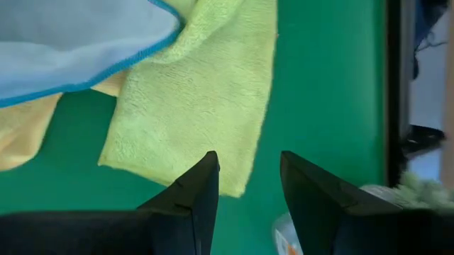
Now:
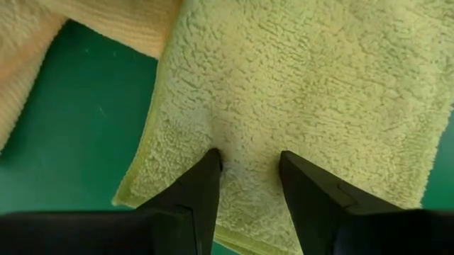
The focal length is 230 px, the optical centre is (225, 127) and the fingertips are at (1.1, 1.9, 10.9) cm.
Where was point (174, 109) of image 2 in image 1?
[125, 118]
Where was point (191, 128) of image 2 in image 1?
[134, 126]
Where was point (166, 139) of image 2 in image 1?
[121, 132]
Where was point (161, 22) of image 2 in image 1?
[118, 79]
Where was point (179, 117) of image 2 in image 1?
[127, 122]
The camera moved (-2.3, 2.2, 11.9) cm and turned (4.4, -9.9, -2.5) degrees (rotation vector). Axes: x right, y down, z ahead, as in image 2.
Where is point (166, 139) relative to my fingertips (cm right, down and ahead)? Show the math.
Same point in image 1: (121, 132)
Lens distortion: small
With the camera's turn undone = (121, 132) rotated by (-4.4, 9.9, 2.5) degrees = (165, 145)
Disparity in y = 145 − 139 = 6 px, too small to triangulate
Estimated depth ≈ 10.1 cm
Right of the camera = (x − centre x) × depth ÷ focal length = (166 − 225) × 10.1 ÷ 230 = -2.6 cm
Down from the camera = (y − centre y) × depth ÷ focal length = (139 − 127) × 10.1 ÷ 230 = 0.5 cm
From the fingertips = (right, down, depth) − fingertips = (-2.6, 0.5, 10.1) − (1.1, 1.9, 10.9) = (-3.7, -1.4, -0.8) cm
Between the fingers? maybe
